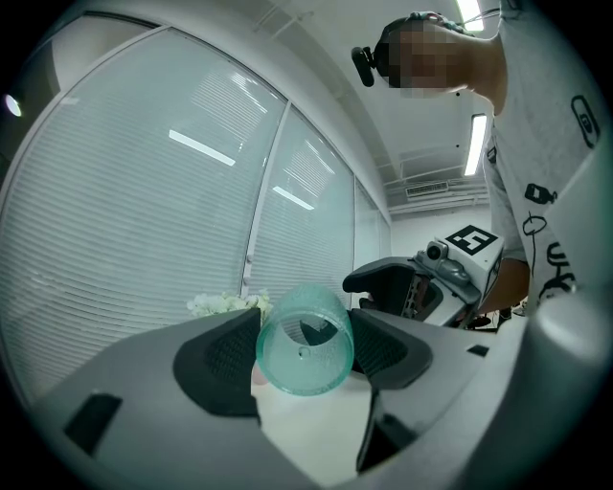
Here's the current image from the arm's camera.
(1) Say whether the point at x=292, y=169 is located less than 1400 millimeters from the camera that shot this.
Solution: yes
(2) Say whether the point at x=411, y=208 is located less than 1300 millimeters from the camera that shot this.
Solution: no
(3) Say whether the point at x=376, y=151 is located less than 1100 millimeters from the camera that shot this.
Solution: no
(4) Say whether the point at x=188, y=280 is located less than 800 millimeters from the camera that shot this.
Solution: yes
